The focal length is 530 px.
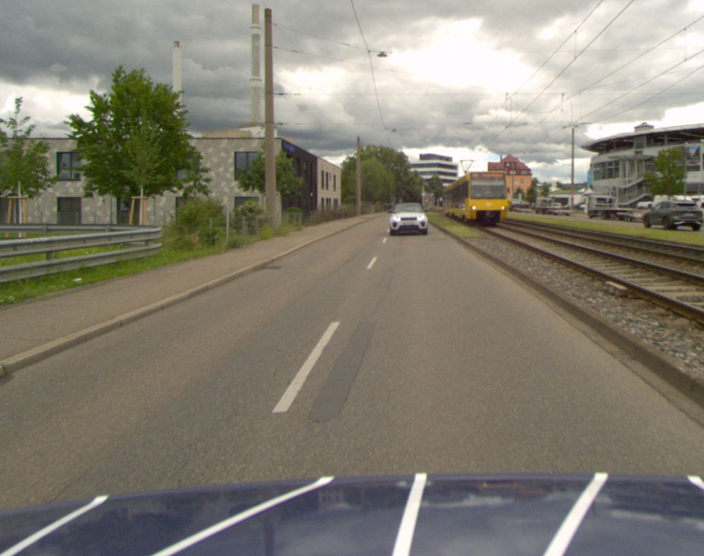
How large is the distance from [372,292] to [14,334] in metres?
5.34

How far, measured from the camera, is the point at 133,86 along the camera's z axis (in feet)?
85.1

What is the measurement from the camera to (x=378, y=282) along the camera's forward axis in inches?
447

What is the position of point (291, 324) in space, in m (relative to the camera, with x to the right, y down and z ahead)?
(-0.80, 0.62, 7.97)

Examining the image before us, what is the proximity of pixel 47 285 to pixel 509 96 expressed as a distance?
23.4 meters

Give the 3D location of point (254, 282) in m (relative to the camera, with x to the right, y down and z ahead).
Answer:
(-2.15, 0.03, 12.82)

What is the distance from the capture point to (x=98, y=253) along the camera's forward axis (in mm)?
14313

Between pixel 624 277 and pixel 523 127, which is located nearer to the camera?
pixel 624 277

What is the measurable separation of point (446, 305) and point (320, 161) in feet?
184

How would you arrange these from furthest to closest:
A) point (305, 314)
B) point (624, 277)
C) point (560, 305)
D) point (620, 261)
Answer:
point (620, 261), point (624, 277), point (305, 314), point (560, 305)

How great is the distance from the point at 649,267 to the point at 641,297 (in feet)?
15.3

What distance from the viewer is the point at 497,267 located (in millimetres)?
12457

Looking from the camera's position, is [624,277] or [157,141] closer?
[624,277]

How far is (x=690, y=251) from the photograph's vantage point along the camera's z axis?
630 inches

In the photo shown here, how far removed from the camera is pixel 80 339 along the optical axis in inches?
292

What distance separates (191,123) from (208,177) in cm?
1131

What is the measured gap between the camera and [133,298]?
1021 centimetres

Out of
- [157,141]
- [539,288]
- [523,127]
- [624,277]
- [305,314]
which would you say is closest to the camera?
[305,314]

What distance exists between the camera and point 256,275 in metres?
14.0

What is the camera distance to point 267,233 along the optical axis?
24.0 meters

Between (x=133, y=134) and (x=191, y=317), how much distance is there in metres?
20.0

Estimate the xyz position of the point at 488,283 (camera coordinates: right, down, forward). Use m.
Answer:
(2.89, 0.09, 10.90)

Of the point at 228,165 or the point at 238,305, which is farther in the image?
the point at 228,165
